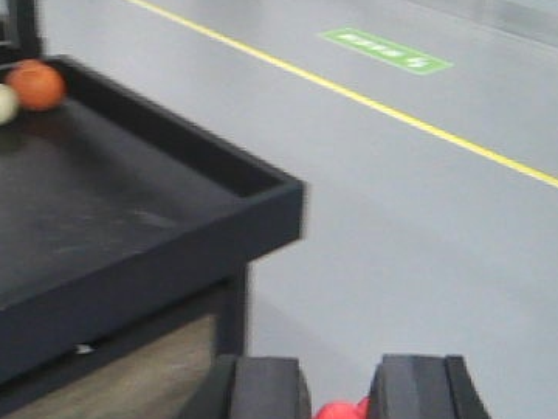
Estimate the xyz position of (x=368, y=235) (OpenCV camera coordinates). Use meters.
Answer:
(0.285, 0.083, 2.435)

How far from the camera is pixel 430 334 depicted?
78.93 inches

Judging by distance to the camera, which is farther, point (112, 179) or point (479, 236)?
point (479, 236)

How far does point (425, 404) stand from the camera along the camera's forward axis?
4.01 inches

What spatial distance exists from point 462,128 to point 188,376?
2.294 m

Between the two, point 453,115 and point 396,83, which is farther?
point 396,83

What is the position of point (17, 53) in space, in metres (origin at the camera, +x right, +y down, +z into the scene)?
(-0.505, -0.303, 1.542)

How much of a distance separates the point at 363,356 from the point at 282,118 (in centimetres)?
153.1

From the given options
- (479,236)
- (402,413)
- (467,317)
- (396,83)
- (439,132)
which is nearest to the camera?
(402,413)

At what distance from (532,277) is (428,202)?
506 mm

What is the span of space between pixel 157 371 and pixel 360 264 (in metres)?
1.188

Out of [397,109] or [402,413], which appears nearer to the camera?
[402,413]

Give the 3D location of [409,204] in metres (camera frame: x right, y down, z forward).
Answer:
(0.454, -0.018, 2.626)

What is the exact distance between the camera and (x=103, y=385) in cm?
110.7

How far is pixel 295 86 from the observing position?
141.01 inches

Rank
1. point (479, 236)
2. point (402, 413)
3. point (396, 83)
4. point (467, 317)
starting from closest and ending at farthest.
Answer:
point (402, 413) → point (467, 317) → point (479, 236) → point (396, 83)

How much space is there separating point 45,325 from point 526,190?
2201 mm

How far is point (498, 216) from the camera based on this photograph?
8.435 feet

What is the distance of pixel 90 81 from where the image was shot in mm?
1469

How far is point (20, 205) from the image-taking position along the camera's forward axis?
1.163 meters

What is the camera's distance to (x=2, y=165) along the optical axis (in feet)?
4.180

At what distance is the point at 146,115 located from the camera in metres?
1.342

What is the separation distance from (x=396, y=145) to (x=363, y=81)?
72.0cm
